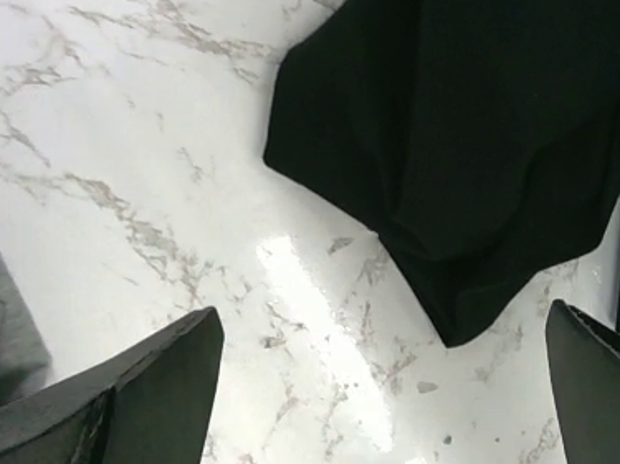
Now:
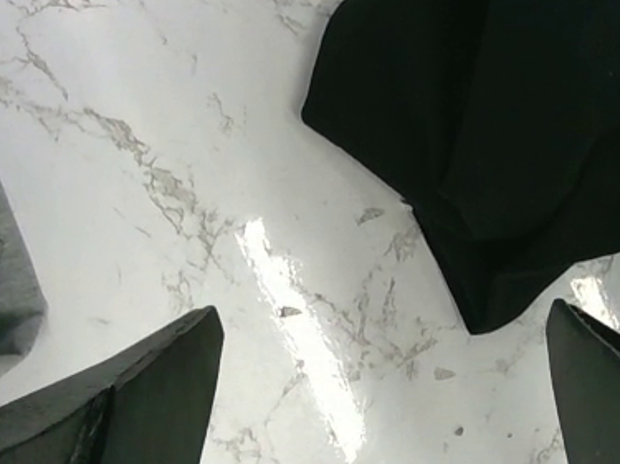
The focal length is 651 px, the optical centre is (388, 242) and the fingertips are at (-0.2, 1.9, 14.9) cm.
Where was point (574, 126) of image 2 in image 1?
[512, 145]
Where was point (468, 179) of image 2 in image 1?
[421, 204]
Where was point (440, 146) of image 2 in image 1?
[392, 175]
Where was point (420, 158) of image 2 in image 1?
[374, 188]
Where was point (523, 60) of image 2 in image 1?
[456, 88]
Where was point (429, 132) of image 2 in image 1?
[380, 164]
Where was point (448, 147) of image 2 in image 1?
[399, 176]
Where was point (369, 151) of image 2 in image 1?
[328, 186]
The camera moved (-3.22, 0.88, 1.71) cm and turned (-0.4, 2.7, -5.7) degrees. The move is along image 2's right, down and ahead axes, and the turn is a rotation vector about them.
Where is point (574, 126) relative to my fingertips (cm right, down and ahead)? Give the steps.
Same point in image 1: (512, 145)
Lens distortion: small
Corrected for the turn = (512, 145) rotated by (0.4, -2.7, 5.7) degrees = (490, 152)
Shift in x = 490 - 574 = -84 px
Pixels from centre = 490 - 388 = 102 px
Depth = (focal length × move right - pixels from centre × move ahead) / shift = (651 × (-3.22) - 102 × 1.71) / (-84) = (-2096.22 - 174.42) / (-84) = -2270.64 / (-84) = 27.0 cm
Right of the camera = (x - centre x) × depth / focal length = (574 - 388) × 27.0 / 651 = 7.7 cm
Down from the camera = (y - centre y) × depth / focal length = (126 - 242) × 27.0 / 651 = -4.8 cm
Offset = (right, down, depth) - fingertips = (7.7, -4.8, 27.0) - (-0.2, 1.9, 14.9) = (7.9, -6.7, 12.1) cm
Between the fingers? no
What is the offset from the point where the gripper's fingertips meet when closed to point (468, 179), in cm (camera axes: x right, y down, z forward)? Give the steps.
Same point in image 1: (421, 204)
Lens distortion: small
Corrected for the turn = (421, 204) rotated by (0.4, -2.7, 5.7) degrees = (394, 201)
Shift in x = 394 - 468 = -74 px
Pixels from centre = 394 - 388 = 6 px
Depth = (focal length × move right - pixels from centre × move ahead) / shift = (651 × (-3.22) - 6 × 1.71) / (-74) = (-2096.22 - 10.26) / (-74) = -2106.48 / (-74) = 28.5 cm
Right of the camera = (x - centre x) × depth / focal length = (468 - 388) × 28.5 / 651 = 3.5 cm
Down from the camera = (y - centre y) × depth / focal length = (179 - 242) × 28.5 / 651 = -2.8 cm
Offset = (right, down, depth) - fingertips = (3.5, -2.8, 28.5) - (-0.2, 1.9, 14.9) = (3.7, -4.7, 13.6) cm
Between the fingers? no
